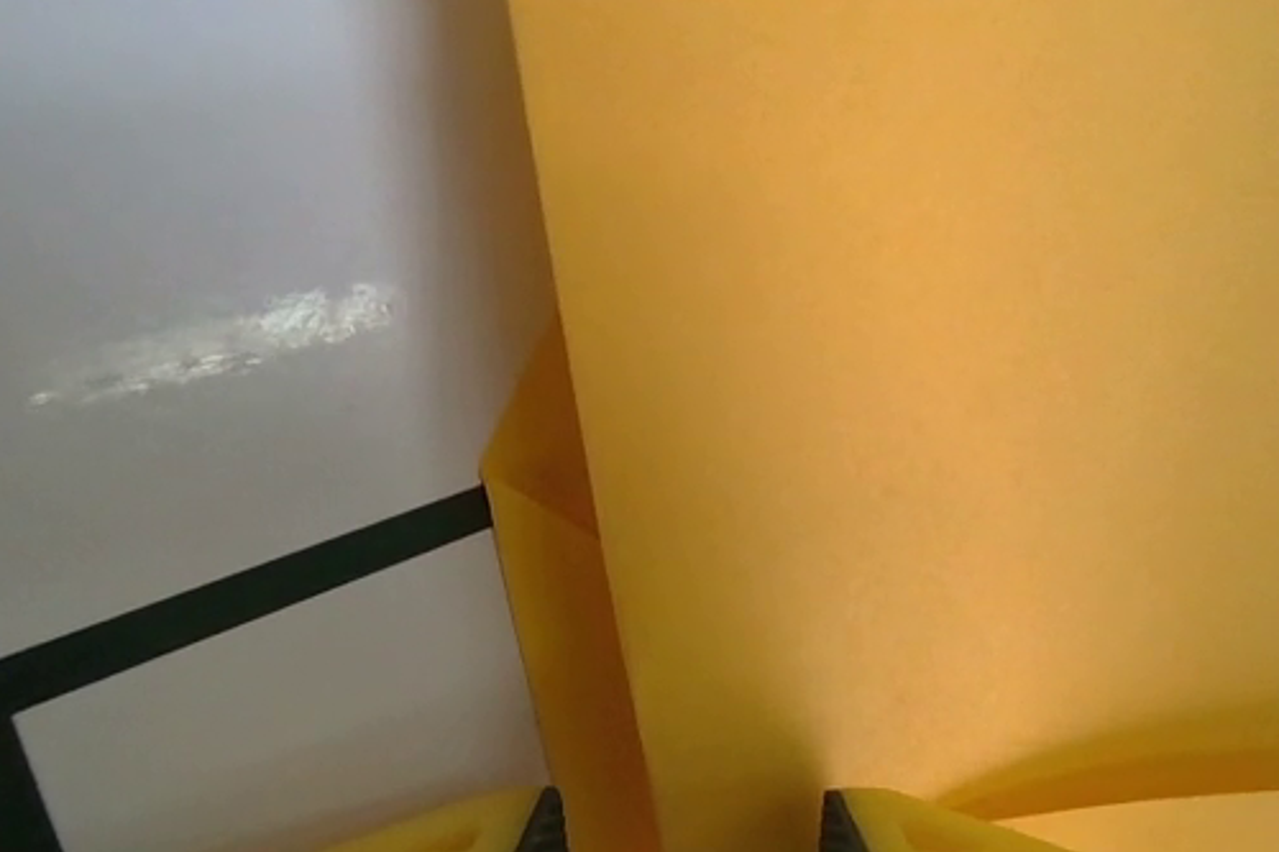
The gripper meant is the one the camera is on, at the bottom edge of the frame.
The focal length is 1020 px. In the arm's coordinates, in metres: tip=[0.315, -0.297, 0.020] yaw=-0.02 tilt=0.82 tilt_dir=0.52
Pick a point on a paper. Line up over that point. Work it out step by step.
Paper: at (1016, 305)
Spot straight below the gripper: (648, 811)
Error right in the image: about 0.032 m
Error up in the image: about 0.049 m
Image right, in the arm's axes = (cos(yaw), sin(yaw)) = (cos(-0.02), sin(-0.02)) = (1.000, -0.020)
Image up, in the arm's axes = (-sin(yaw), cos(yaw)) = (0.020, 1.000)
Move = error right * image right + error up * image up = 0.032 * (1.000, -0.020) + 0.049 * (0.020, 1.000) = (0.033, 0.048) m
New position = tip + move = (0.315, -0.297) + (0.033, 0.048) = (0.348, -0.249) m
Distance to move = sqrt(0.033^2 + 0.048^2) = 0.058 m
Already lined up (within 0.02 m)? 0.058 >= 0.02, so no
